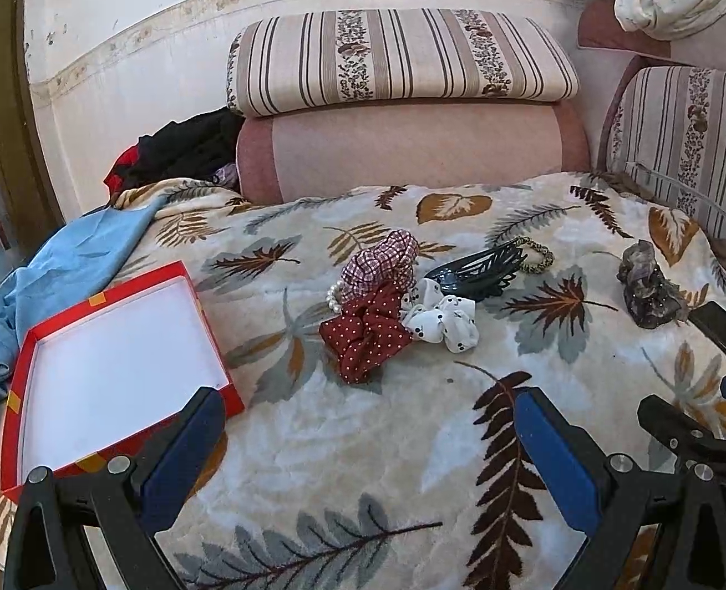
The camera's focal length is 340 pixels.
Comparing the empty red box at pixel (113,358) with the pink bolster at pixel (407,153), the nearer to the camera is the empty red box.
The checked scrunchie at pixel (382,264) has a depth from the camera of 0.291 m.
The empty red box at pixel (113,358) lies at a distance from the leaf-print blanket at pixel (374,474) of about 0.294 m.
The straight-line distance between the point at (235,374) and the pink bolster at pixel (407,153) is 0.534 m.
